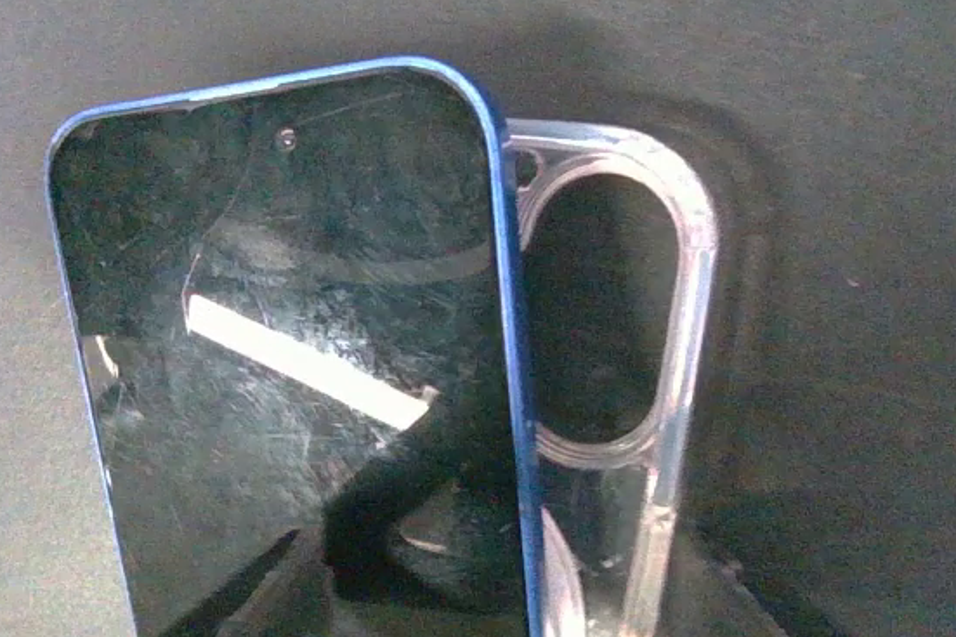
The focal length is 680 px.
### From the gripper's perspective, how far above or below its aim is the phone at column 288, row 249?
Up 4.1 cm.

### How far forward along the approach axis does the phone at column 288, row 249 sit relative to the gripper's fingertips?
Around 1.4 cm.

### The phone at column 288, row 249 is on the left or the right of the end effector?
Left.

